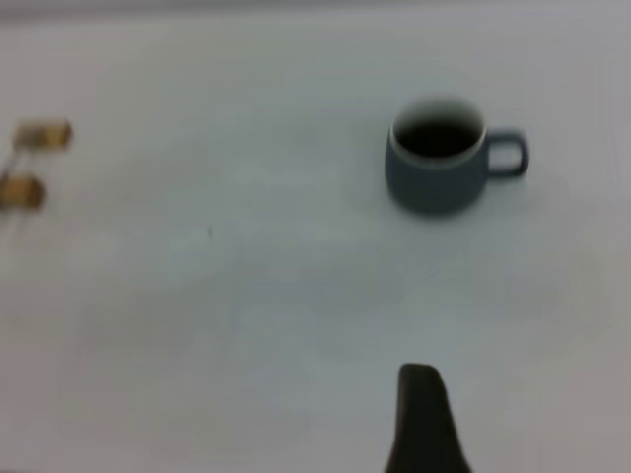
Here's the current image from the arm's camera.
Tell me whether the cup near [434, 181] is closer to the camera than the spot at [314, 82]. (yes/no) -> yes
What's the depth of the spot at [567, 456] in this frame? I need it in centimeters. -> About 45.5 centimeters from the camera.
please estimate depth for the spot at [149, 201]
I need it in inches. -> The spot at [149, 201] sits about 24.7 inches away.
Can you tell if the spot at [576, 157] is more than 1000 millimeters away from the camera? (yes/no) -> no
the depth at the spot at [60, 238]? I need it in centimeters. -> I'd estimate 61.6 centimeters.
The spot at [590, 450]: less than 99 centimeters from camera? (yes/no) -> yes
